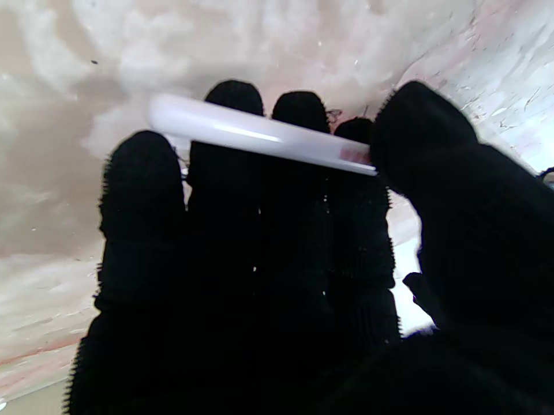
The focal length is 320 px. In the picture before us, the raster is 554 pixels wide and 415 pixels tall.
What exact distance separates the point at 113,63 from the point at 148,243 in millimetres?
65

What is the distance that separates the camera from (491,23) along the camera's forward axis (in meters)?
0.17

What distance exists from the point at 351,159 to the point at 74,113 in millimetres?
100

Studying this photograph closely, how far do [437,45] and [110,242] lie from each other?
0.594ft

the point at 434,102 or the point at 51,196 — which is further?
the point at 51,196

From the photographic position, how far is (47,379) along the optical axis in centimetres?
36.9

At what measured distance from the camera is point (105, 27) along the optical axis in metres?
0.10

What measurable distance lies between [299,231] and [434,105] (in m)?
0.05

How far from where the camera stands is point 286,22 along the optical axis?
12.0 cm

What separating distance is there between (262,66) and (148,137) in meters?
0.07

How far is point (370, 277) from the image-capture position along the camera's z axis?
0.10 meters

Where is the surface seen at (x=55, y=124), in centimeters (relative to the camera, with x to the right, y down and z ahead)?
(-8.1, -3.0, 11.7)

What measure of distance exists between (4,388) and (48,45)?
0.40 meters

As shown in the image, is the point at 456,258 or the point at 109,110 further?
the point at 109,110

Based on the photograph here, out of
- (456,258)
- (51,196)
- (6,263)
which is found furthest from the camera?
(6,263)

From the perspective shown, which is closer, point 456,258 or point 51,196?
point 456,258

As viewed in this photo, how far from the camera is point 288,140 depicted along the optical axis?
88 mm

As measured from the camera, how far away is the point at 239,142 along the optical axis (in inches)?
3.35

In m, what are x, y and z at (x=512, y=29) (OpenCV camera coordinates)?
(0.141, -0.106, 0.181)

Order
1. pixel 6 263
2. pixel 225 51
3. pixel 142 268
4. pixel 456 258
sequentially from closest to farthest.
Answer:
pixel 456 258 < pixel 142 268 < pixel 225 51 < pixel 6 263

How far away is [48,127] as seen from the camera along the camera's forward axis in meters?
0.12

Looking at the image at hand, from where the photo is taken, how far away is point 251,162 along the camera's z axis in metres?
0.09

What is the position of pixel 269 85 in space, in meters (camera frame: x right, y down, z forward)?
(-0.003, -0.055, 0.142)
